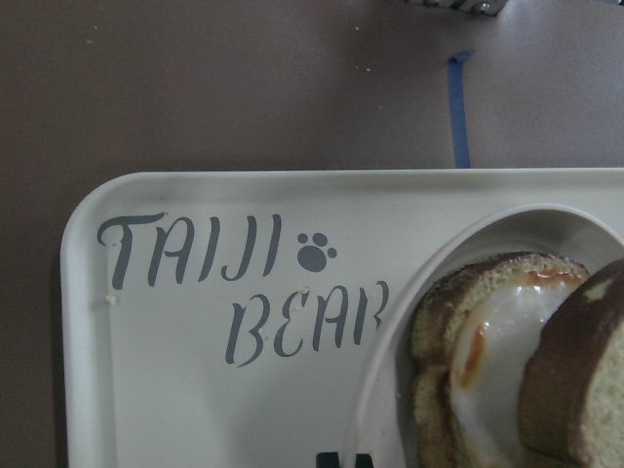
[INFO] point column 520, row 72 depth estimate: 28.3cm
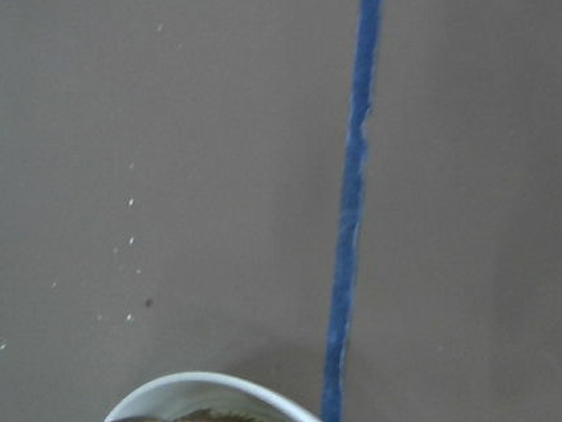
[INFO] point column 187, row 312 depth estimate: 29.4cm
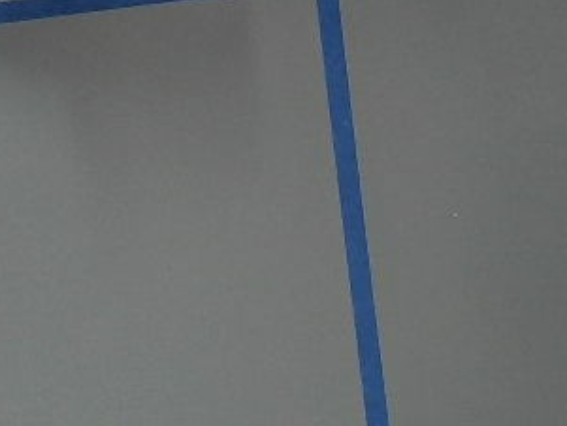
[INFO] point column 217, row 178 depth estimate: 39.2cm
